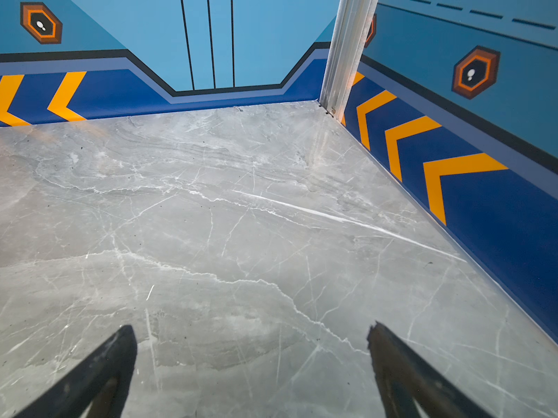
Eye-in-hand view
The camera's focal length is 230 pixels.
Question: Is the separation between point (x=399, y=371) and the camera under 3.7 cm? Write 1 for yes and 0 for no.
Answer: 0

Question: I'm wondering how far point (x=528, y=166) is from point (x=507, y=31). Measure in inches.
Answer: 4.7 in.

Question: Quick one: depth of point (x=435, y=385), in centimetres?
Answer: 7.0 cm.

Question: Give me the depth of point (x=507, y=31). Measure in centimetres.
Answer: 23.8 cm.

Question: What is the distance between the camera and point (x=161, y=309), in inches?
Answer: 6.7 in.

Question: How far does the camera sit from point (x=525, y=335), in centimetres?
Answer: 19.4 cm.

